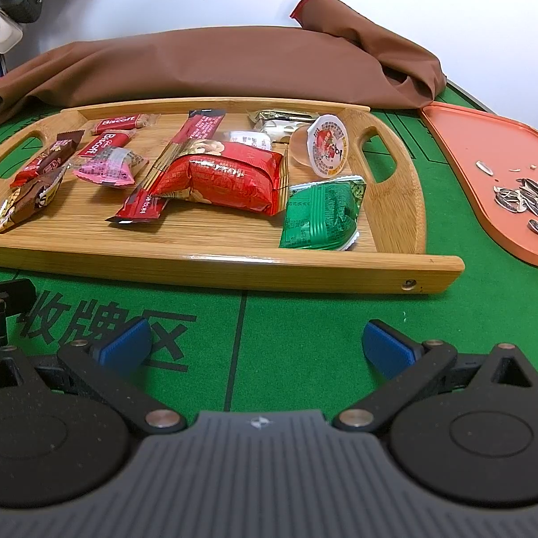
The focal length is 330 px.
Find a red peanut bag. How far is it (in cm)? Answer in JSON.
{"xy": [225, 178], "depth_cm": 19.3}
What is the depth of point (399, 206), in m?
0.193
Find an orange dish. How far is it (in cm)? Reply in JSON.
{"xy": [510, 174], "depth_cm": 29.1}
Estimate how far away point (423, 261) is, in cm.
15.6
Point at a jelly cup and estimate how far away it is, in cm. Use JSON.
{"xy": [325, 147], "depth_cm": 23.5}
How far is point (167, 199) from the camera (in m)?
0.207
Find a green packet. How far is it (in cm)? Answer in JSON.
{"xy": [323, 216], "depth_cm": 17.5}
